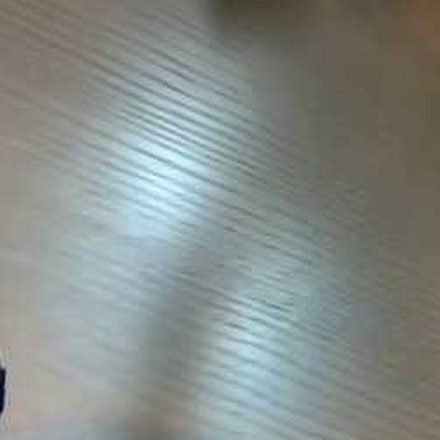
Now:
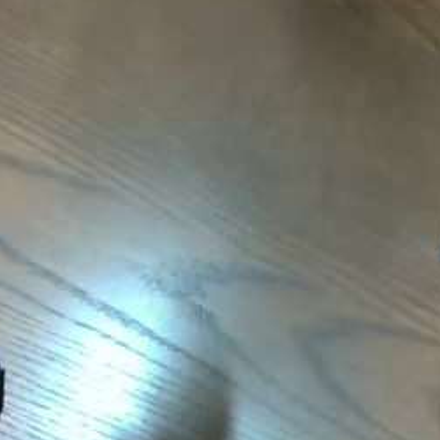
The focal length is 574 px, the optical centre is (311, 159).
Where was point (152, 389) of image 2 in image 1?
out of view
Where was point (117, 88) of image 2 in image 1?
out of view
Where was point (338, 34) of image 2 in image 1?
[326, 62]
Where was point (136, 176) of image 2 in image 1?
out of view
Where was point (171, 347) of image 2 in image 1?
out of view
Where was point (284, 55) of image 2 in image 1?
[211, 108]
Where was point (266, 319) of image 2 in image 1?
out of view
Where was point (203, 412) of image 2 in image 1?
out of view
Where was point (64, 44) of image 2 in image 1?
out of view
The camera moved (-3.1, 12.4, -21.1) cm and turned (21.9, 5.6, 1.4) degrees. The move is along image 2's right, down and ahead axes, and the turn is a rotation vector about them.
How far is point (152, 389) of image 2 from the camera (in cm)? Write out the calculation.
Same point in image 1: out of view, so can't triangulate
Depth ≈ 37.8 cm
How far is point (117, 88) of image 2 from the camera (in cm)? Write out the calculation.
Same point in image 1: out of view, so can't triangulate
Depth ≈ 37.3 cm
